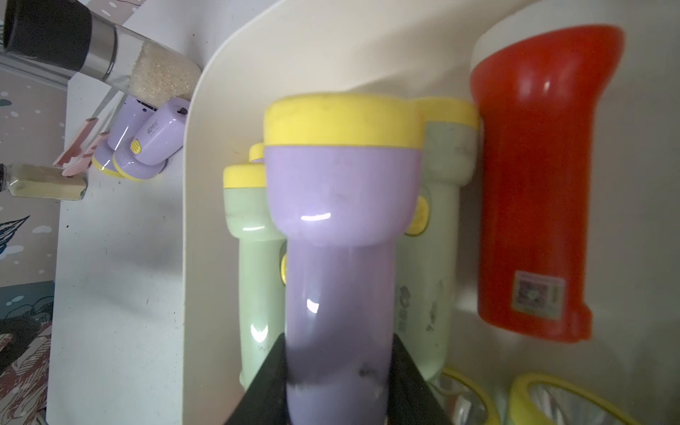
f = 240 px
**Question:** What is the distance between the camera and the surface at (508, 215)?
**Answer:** 97 millimetres

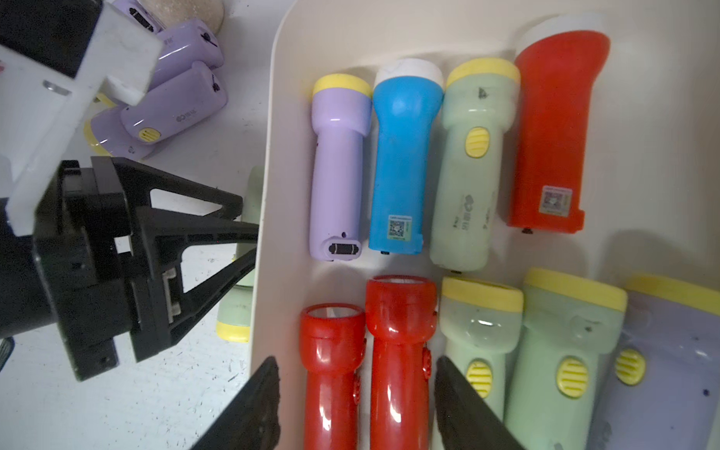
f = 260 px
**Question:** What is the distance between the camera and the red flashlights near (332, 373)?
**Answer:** 160 millimetres

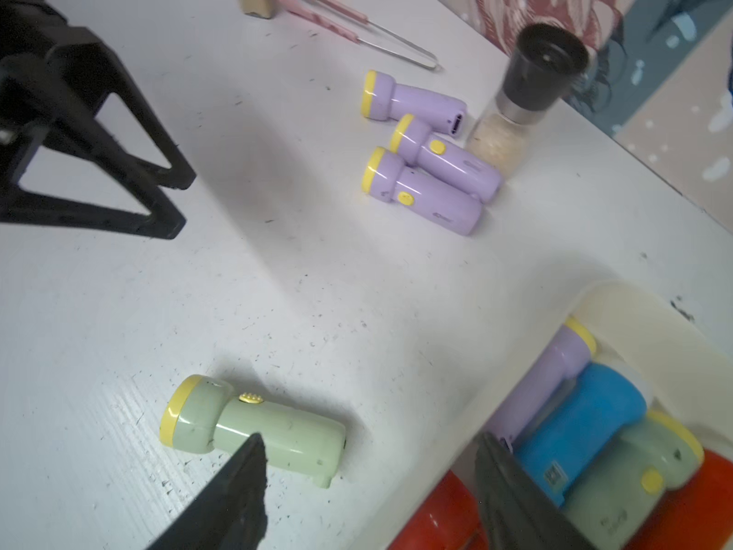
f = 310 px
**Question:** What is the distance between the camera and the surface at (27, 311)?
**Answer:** 263 millimetres

